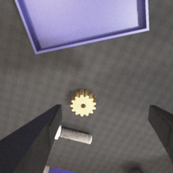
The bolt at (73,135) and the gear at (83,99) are 79 mm apart.
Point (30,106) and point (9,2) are 152 mm apart.
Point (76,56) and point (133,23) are 90 mm apart.
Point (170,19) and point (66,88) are 176 mm apart.
